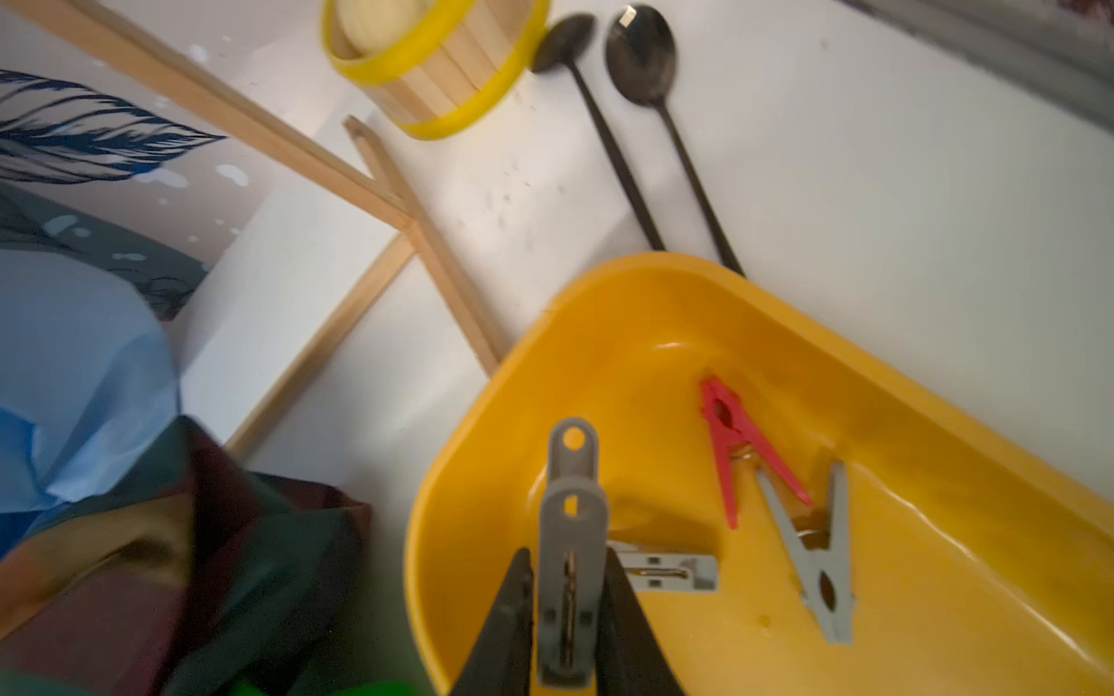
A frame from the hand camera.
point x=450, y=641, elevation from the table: 0.052 meters
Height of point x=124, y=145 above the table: 0.094 meters
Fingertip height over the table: 0.089 meters
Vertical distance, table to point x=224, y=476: 0.083 meters
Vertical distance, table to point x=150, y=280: 0.025 meters
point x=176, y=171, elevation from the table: 0.056 meters
